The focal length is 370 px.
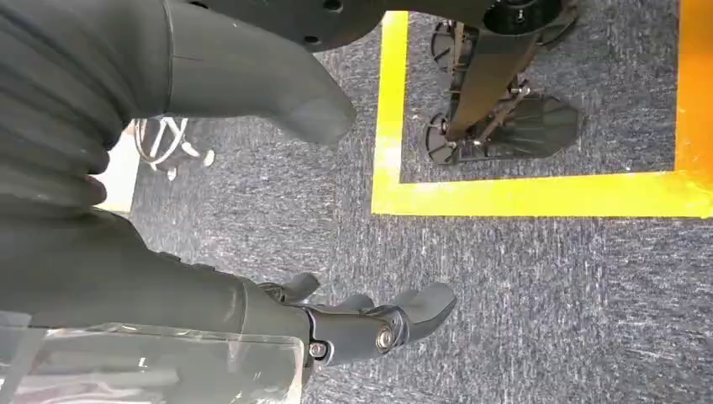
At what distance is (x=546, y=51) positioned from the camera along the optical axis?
59.9 centimetres

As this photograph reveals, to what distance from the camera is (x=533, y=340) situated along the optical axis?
0.57 m

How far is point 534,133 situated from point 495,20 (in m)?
0.36

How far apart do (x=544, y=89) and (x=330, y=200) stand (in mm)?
473

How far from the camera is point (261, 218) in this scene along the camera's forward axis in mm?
949

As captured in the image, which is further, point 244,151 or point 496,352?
point 244,151

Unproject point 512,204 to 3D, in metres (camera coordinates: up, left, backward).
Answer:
(0.001, -0.260, -0.606)

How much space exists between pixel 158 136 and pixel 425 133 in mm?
949

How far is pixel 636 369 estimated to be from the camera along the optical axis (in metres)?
0.49

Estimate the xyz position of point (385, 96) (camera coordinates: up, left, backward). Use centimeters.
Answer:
(23.1, -6.1, -77.6)

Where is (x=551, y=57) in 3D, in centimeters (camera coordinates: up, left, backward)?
(24.2, -32.0, -59.5)

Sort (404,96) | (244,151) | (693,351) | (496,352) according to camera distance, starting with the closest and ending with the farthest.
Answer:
(693,351)
(496,352)
(404,96)
(244,151)

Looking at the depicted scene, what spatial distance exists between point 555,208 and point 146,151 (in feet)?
4.13

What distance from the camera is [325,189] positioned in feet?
2.76

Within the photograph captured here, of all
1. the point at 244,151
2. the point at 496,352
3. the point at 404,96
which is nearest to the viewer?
the point at 496,352

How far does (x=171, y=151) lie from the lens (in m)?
1.17

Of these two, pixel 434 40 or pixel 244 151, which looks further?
pixel 244 151

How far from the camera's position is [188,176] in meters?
1.15

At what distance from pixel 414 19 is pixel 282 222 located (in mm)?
548

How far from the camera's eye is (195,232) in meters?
1.10

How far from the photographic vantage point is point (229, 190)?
40.46 inches

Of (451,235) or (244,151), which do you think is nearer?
(451,235)

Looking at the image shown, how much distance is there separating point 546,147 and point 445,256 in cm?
24.8
